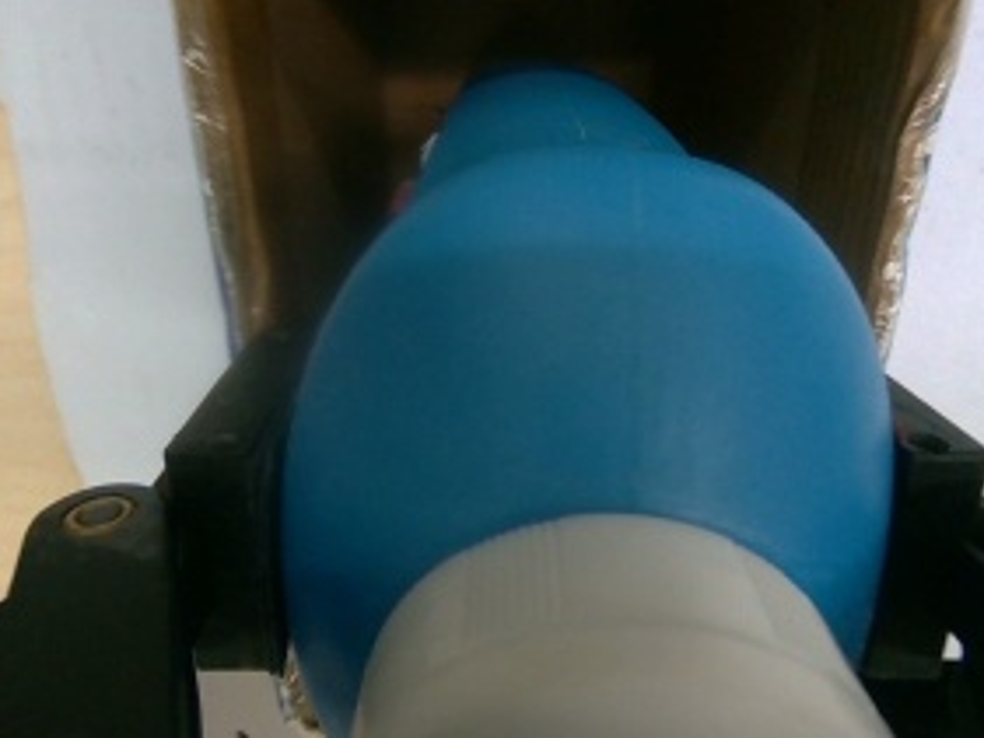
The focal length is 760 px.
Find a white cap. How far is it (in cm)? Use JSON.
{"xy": [604, 624], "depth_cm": 5.0}
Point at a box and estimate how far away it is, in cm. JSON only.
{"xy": [765, 12], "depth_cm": 15.3}
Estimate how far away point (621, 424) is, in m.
0.06
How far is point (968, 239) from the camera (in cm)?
27.1
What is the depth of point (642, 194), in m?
0.07
